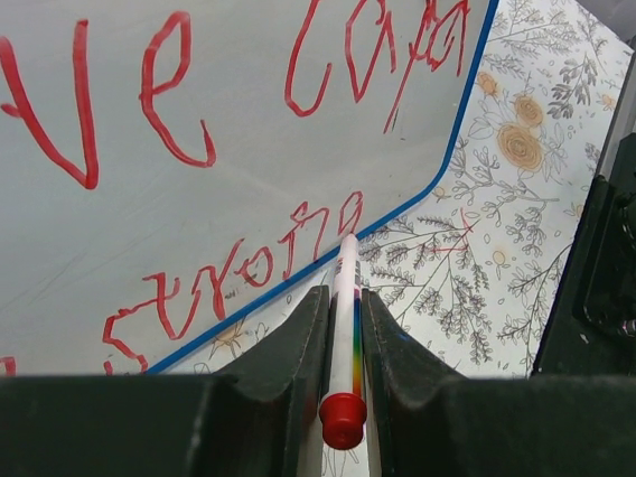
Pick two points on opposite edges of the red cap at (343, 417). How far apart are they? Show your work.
Real span ~ 1.1 cm
Opposite edges: (343, 393), (343, 449)
Span in pixels = 449 - 393 = 56 px
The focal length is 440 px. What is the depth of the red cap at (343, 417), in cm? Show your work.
Depth = focal length * real span / span in pixels = 440 * 1.1 / 56 = 8.6 cm
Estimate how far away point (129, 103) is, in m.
0.101
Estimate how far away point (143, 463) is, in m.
0.030
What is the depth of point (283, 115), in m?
0.136
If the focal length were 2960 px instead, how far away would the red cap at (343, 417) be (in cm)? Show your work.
Depth = focal length * real span / span in pixels = 2960 * 1.1 / 56 = 58.1 cm
